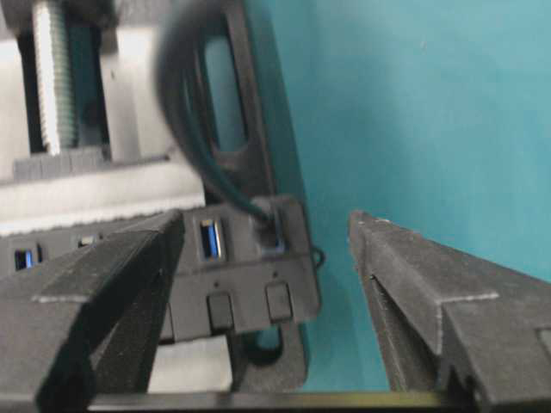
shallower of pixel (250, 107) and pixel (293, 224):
Pixel (293, 224).
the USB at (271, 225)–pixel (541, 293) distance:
11.4cm.
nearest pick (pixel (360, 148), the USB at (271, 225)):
The USB at (271, 225).
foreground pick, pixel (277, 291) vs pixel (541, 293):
Pixel (541, 293).
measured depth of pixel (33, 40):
24.1cm.
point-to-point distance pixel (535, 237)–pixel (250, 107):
14.6cm.
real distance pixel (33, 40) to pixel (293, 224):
14.3cm.
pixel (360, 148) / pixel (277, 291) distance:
10.0cm.
